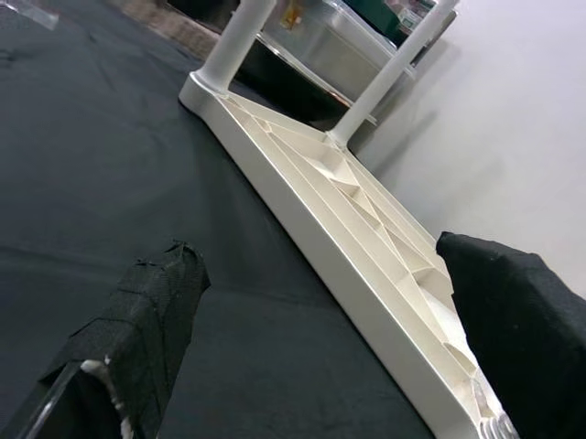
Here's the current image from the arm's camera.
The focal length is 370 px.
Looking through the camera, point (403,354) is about 32.2 cm away.
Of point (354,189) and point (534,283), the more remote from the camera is point (354,189).
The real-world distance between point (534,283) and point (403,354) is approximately 27.7 cm.
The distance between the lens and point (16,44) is 33.7 cm.
